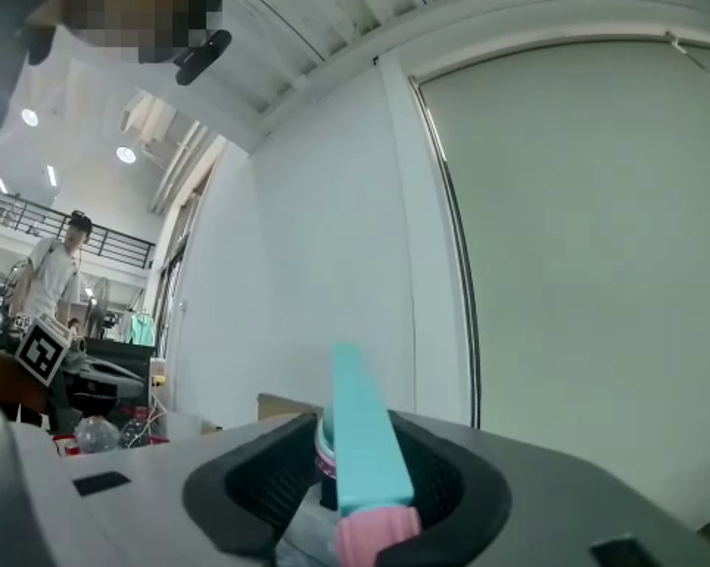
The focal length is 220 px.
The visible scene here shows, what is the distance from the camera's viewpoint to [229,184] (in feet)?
5.66

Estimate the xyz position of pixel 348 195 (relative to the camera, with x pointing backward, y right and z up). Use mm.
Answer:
(-798, -24, 327)

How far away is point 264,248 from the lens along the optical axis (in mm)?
1033

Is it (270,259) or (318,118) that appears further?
(318,118)

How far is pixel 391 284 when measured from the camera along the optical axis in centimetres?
60.0

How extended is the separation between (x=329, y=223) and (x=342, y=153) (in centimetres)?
34.8

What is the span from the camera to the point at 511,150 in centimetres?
66.1

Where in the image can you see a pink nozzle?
[366, 555]

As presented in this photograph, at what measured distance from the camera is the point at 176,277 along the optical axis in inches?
123.58

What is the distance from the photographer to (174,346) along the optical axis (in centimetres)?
159.5

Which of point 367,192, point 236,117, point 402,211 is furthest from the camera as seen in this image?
point 236,117

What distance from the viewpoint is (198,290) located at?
1.49 m

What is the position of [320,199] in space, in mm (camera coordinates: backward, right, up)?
(-886, -140, 347)

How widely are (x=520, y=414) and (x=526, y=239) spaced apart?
1.654ft

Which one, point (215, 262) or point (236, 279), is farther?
point (215, 262)

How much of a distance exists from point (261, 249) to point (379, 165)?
0.67 metres

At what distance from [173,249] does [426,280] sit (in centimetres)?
507.6

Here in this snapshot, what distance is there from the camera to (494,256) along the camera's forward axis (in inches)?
24.58
